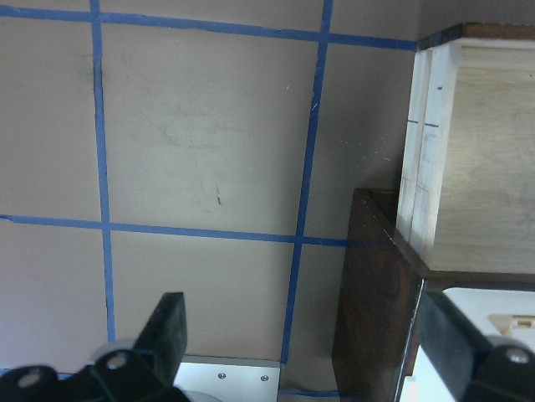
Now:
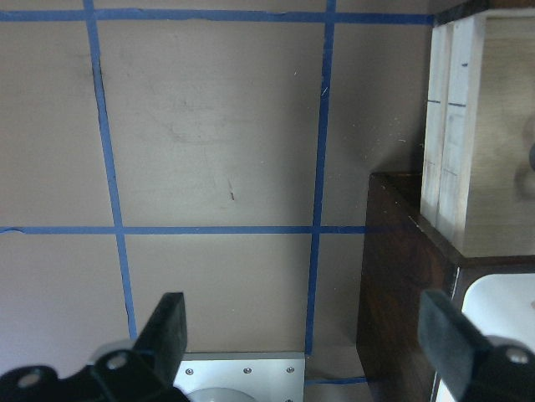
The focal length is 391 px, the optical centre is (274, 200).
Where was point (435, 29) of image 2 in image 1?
[417, 54]
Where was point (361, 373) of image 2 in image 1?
[334, 387]
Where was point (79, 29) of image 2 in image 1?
[84, 30]
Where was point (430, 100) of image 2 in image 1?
[409, 120]
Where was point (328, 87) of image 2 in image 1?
[318, 103]
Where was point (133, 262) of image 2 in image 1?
[117, 259]
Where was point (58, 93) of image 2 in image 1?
[58, 89]
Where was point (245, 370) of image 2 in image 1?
[219, 375]
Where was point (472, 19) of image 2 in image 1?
[448, 46]
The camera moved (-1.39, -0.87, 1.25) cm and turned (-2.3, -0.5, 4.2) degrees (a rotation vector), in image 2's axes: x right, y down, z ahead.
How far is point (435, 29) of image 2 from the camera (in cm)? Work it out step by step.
Same point in image 1: (417, 54)
Lens distortion: small
With the camera's turn undone = (417, 54) rotated by (2.3, 0.5, -4.2) degrees = (411, 25)
Parallax in x = 411 - 435 = -24 px
Pixels from centre = 411 - 274 = 137 px
Depth = (focal length * move right - pixels from centre * move ahead) / parallax = (391 * (-1.39) - 137 * 1.25) / (-24) = (-543.49 - 171.25) / (-24) = -714.74 / (-24) = 29.8 cm
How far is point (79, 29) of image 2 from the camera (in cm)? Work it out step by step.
Same point in image 1: (84, 30)
Lens distortion: small
With the camera's turn undone = (84, 30) rotated by (2.3, 0.5, -4.2) degrees = (72, 26)
Parallax in x = 72 - 79 = -7 px, too small to triangulate
Depth by eye ≈ 39.1 cm
